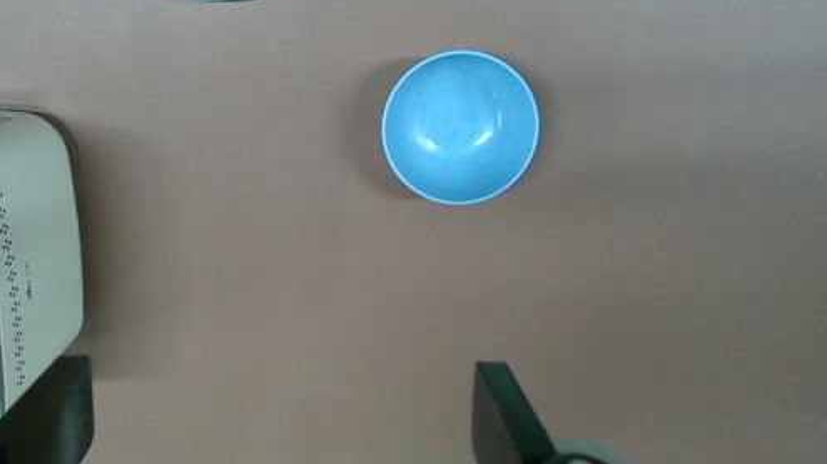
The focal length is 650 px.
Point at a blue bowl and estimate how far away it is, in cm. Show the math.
Position in the image: (461, 110)
Edge pixels: (404, 184), (516, 71)
Size in the image = √((516 − 404)² + (184 − 71)²) = 159 px
True size ≈ 13.7 cm
Depth = focal length × true size ÷ size in the image = 650 × 13.7 ÷ 159 = 56.0 cm
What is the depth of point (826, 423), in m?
0.65
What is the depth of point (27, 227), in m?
0.54
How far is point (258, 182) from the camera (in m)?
0.64
